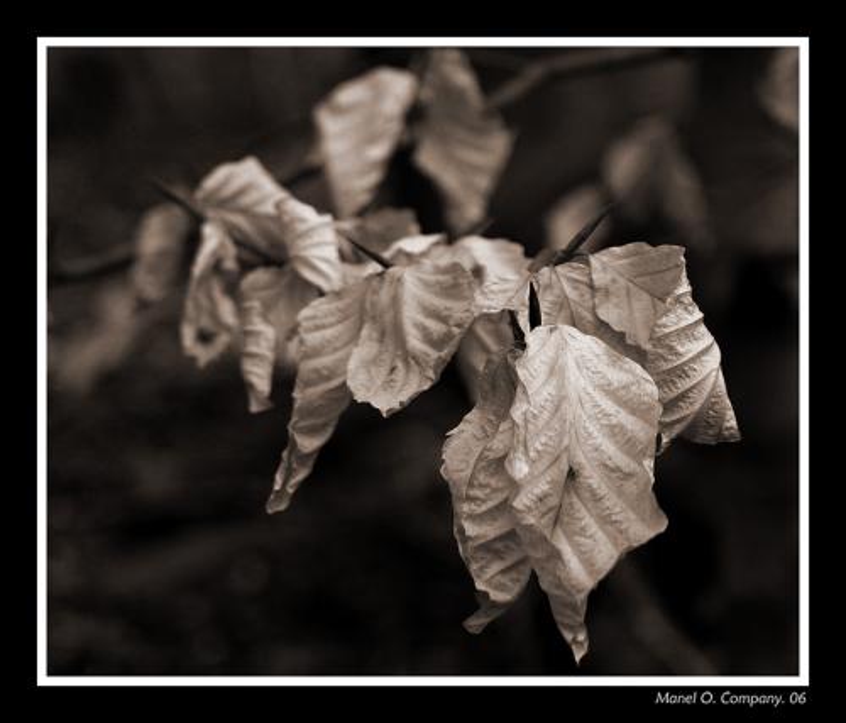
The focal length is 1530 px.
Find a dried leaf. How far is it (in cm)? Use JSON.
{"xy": [581, 466], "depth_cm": 34.5}
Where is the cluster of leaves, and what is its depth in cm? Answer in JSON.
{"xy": [439, 303], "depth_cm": 37.4}
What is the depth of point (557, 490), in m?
0.343
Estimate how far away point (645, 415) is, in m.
0.347
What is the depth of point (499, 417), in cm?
35.6
